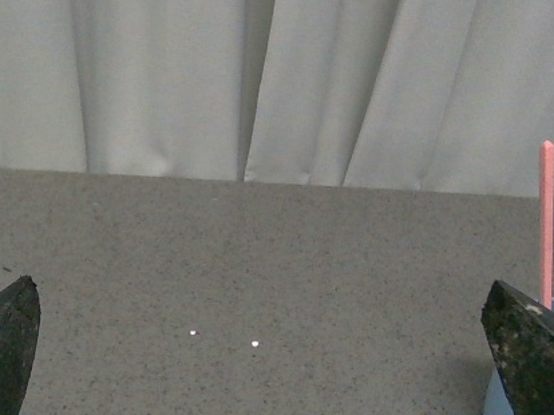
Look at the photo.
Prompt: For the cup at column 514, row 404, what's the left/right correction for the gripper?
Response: right 42 mm

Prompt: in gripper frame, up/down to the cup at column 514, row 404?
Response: down 9 mm

